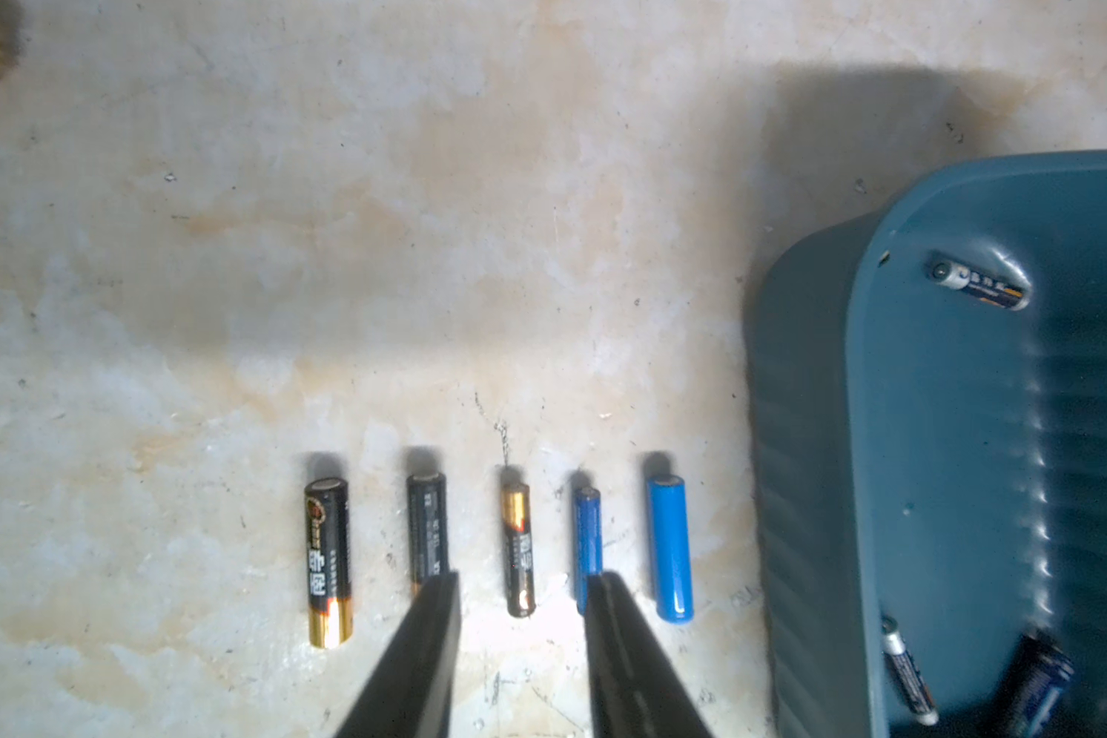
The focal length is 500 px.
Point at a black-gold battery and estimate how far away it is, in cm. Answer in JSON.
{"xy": [516, 493], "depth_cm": 17.7}
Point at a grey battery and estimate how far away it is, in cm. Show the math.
Location: (950, 274)
Edges: (930, 266), (1027, 303)
Apparent size = √((1027 - 930)² + (303 - 266)²) = 104 px
Actual size ≈ 4.5 cm
Distance = focal length · actual size / apparent size = 500 · 4.5 / 104 = 21.6 cm
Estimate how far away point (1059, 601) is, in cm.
21.8
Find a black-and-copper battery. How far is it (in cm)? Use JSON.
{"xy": [328, 493], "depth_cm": 16.3}
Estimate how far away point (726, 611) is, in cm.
19.9
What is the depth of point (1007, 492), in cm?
21.9
